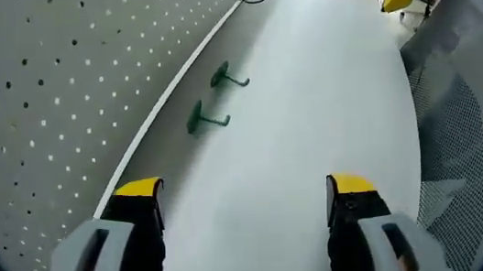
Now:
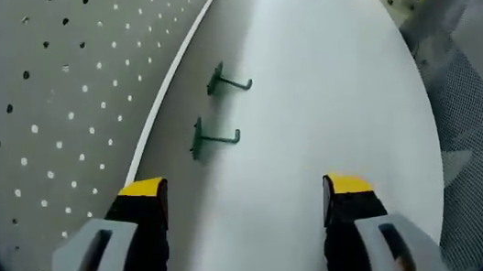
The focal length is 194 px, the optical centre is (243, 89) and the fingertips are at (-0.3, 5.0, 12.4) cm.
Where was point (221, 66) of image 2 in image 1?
[226, 65]
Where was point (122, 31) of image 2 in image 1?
[136, 38]
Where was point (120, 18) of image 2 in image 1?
[136, 27]
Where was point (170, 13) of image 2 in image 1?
[184, 25]
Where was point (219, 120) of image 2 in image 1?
[216, 107]
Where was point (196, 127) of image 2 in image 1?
[195, 108]
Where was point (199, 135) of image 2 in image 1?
[197, 114]
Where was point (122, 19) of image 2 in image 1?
[137, 28]
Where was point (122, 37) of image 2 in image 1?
[136, 42]
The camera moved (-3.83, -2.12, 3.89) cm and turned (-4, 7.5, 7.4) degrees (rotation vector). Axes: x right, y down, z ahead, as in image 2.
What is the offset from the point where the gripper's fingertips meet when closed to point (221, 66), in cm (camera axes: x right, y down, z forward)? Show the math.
Same point in image 1: (226, 65)
Lens distortion: small
With the camera's turn undone = (226, 65) rotated by (4, -7.5, -7.4) degrees = (196, 55)
Shift in x = 196 - 221 = -25 px
Pixels from centre = 196 - 243 = -47 px
Depth = (focal length × move right - pixels from centre × move ahead) / shift = (194 × (-3.83) - (-47) × 3.89) / (-25) = (-743.02 - (-182.83)) / (-25) = -560.19 / (-25) = 22.4 cm
Right of the camera = (x - centre x) × depth / focal length = (221 - 243) × 22.4 / 194 = -2.5 cm
Down from the camera = (y - centre y) × depth / focal length = (66 - 89) × 22.4 / 194 = -2.7 cm
From the fingertips = (right, down, depth) - fingertips = (-2.5, -2.7, 22.4) - (-0.3, 5.0, 12.4) = (-2.2, -7.7, 10.0) cm
Would closing now pinch that exact spot? no
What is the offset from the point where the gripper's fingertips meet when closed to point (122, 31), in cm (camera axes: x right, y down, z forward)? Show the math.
Same point in image 1: (136, 38)
Lens distortion: too large to triangulate
Depth ≈ 15.6 cm
Right of the camera ≈ -11.7 cm
Down from the camera ≈ -5.6 cm
From the fingertips = (right, down, depth) - fingertips = (-11.7, -5.6, 15.6) - (-0.3, 5.0, 12.4) = (-11.4, -10.6, 3.2) cm
Would closing now pinch that exact spot? no
